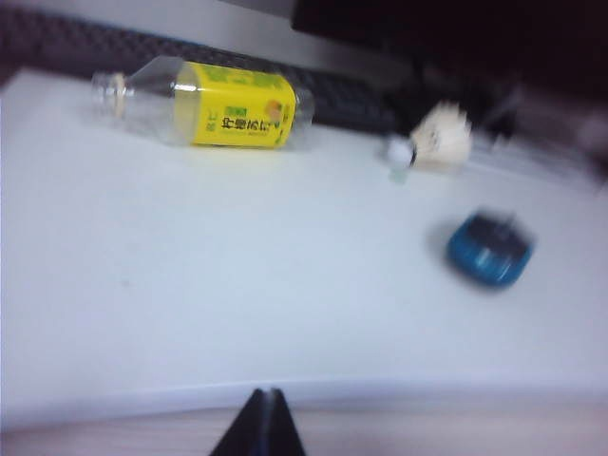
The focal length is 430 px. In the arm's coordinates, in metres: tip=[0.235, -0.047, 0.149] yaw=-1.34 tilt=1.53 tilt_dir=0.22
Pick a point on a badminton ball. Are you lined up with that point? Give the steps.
Badminton ball: at (439, 140)
Where the gripper would land, going straight down: below the picture
Error right in the picture ≈ 0.153 m
Error up in the picture ≈ 0.371 m
Picture right, in the arm's axes = (cos(yaw), sin(yaw)) = (cos(-1.34), sin(-1.34)) = (0.229, -0.973)
Picture up, in the arm's axes = (-sin(yaw), cos(yaw)) = (0.973, 0.229)
Move = error right · picture right + error up · picture up = 0.153 · (0.229, -0.973) + 0.371 · (0.973, 0.229) = (0.396, -0.064) m
Goal = tip + move = (0.235, -0.047) + (0.396, -0.064) = (0.631, -0.111) m
Length of the move = √(0.396² + (-0.064)²) = 0.401 m
Lined up (within 0.02 m)? 0.401 ≥ 0.02, so no
